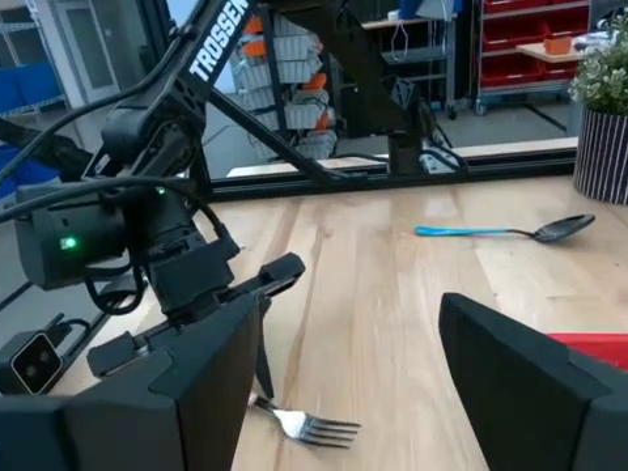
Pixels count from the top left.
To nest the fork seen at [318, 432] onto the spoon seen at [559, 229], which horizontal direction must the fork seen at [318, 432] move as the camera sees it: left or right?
right
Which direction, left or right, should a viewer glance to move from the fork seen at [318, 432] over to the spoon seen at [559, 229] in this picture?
right
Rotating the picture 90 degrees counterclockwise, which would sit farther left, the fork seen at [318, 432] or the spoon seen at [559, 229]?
the spoon
